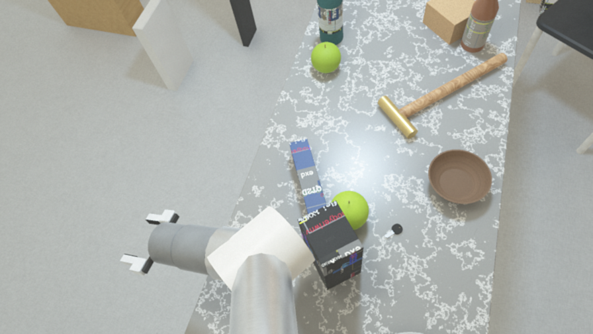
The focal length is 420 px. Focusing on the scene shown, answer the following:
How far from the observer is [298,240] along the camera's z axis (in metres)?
0.56

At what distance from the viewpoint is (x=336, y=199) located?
0.79 m

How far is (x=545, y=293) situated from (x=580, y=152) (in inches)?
24.72

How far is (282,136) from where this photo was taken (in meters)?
0.94

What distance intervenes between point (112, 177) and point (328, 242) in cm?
157.7

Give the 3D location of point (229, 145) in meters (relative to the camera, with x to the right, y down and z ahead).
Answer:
(-0.314, -0.100, 1.951)

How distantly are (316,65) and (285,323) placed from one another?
0.66 m

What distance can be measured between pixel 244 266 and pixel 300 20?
78.12 inches

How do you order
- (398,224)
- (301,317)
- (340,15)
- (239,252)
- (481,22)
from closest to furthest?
1. (239,252)
2. (301,317)
3. (398,224)
4. (481,22)
5. (340,15)

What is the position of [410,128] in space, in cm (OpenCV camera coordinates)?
(24.0, -8.0, 88.2)

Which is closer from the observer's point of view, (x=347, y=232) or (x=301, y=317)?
(x=347, y=232)

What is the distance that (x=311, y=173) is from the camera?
0.84m

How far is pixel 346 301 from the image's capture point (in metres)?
0.76

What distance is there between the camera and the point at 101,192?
6.252ft

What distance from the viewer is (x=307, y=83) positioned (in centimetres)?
100.3

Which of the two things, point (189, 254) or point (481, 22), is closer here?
point (189, 254)

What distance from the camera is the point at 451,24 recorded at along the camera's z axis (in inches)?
38.01
